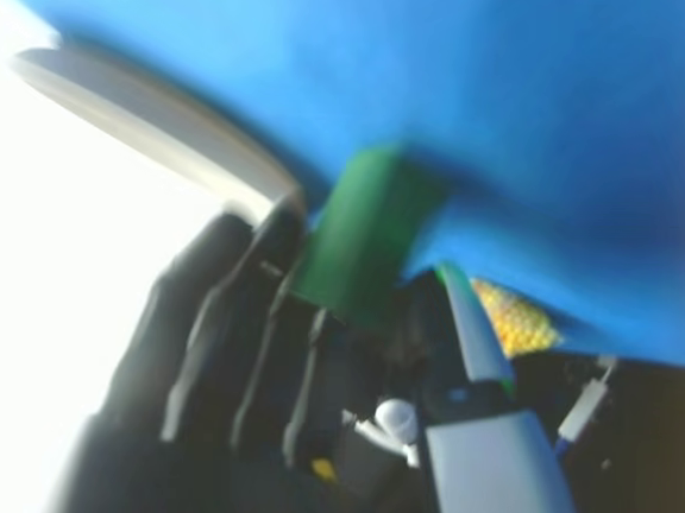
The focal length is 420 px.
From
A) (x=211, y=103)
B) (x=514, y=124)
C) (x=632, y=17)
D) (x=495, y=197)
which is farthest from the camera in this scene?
(x=211, y=103)

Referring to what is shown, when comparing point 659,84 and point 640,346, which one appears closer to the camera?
point 659,84

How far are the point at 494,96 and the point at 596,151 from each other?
0.020 m

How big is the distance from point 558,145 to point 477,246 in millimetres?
98

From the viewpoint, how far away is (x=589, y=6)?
1.83 inches

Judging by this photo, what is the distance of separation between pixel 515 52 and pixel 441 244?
0.140 m

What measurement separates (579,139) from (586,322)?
159mm

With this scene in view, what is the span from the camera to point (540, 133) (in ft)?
0.242

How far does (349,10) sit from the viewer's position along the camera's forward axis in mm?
69

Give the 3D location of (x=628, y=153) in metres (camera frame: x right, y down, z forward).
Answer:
(0.047, -0.017, 0.066)

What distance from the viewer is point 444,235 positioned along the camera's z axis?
0.179 m

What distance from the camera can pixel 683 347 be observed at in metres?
0.151

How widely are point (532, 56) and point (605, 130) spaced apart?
1.8 cm

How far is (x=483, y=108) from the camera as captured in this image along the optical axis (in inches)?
3.00

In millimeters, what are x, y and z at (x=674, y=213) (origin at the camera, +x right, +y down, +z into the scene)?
(63, -9, 74)

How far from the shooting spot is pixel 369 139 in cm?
11.8

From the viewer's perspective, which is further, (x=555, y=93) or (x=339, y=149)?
(x=339, y=149)

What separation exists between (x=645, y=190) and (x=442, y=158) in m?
0.046

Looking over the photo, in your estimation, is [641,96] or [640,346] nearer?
[641,96]

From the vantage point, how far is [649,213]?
0.258 ft

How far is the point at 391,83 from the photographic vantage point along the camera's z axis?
0.084 m

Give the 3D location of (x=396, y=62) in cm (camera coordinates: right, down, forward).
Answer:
(1.0, -3.5, 7.7)

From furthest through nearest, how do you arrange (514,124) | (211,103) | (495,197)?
(211,103)
(495,197)
(514,124)
